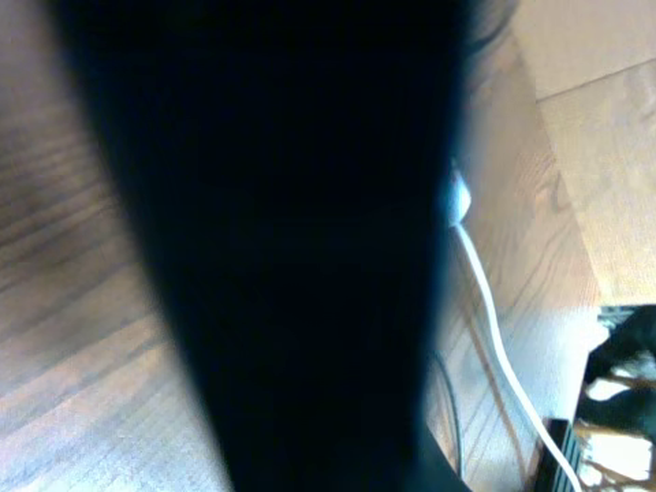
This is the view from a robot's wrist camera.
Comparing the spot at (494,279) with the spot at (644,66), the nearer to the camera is the spot at (494,279).
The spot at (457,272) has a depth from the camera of 42.7 cm.
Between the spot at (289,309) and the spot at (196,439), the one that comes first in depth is the spot at (196,439).
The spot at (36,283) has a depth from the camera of 18.9 cm.
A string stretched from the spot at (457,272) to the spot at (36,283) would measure 34.2 cm.
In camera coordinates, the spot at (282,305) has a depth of 27.5 cm.
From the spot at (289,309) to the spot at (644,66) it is 64.2 cm.
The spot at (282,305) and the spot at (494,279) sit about 29.6 cm from each other.
